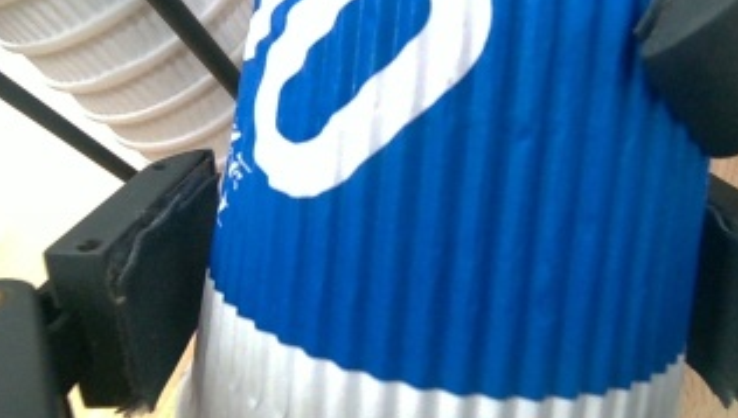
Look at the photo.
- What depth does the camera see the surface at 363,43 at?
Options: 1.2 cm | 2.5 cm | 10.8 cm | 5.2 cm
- 5.2 cm
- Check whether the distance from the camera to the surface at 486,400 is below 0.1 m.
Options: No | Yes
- Yes
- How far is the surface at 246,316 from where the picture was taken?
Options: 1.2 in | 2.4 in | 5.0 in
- 2.4 in
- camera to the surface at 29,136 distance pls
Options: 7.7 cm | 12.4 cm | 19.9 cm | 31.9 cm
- 31.9 cm
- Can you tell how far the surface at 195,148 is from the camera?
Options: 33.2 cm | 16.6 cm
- 16.6 cm
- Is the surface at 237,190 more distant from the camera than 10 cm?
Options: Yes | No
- No
